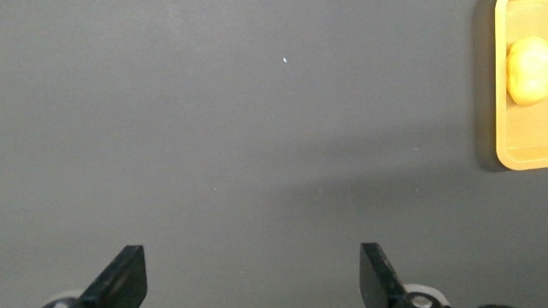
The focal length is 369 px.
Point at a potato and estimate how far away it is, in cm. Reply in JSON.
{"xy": [532, 70], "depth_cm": 48.4}
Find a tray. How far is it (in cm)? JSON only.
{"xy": [539, 155], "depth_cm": 53.5}
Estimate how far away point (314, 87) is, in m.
0.533
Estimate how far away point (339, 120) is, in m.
0.542
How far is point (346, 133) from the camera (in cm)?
54.6
